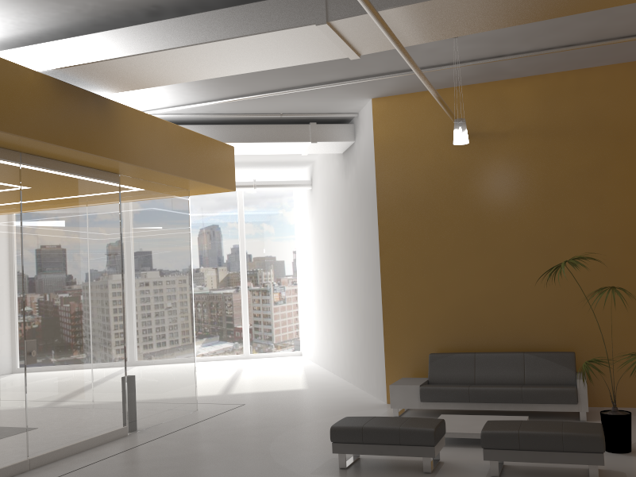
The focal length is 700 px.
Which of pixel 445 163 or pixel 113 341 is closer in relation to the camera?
pixel 113 341

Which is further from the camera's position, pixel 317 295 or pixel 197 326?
pixel 197 326

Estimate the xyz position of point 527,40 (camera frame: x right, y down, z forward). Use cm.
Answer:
(245, -231, 833)

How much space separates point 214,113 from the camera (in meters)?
11.0

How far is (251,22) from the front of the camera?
6.36 metres

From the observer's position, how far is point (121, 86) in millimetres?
7781

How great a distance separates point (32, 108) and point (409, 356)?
19.8 ft

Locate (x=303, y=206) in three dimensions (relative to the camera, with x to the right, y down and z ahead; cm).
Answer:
(-35, -77, 1704)

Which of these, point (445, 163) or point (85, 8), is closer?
point (85, 8)

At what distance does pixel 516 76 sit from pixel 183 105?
4739 millimetres

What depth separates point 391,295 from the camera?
10.3 metres

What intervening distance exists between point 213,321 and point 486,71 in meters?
10.6

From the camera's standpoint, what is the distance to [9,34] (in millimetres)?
7310

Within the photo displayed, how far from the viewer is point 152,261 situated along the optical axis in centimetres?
948

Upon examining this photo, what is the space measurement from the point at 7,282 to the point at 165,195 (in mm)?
3234

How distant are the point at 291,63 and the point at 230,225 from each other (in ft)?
36.5

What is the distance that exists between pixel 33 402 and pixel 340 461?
3.25m

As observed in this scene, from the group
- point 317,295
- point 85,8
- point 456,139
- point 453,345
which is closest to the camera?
point 85,8

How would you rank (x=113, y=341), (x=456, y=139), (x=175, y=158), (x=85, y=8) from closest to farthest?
1. (x=85, y=8)
2. (x=456, y=139)
3. (x=113, y=341)
4. (x=175, y=158)

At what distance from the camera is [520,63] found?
30.1 ft

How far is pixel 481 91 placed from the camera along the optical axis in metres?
9.99

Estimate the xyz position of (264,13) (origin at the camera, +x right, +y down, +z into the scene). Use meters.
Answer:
(-0.48, -2.01, 6.32)

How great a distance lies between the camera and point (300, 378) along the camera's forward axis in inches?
535
